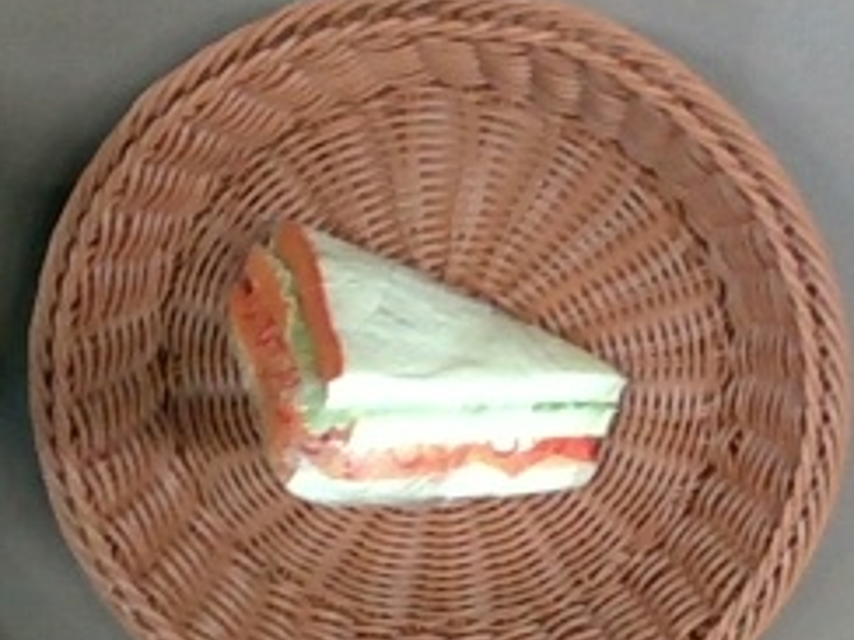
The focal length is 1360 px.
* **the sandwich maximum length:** 0.136 m.
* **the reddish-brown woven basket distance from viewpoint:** 0.503 m.
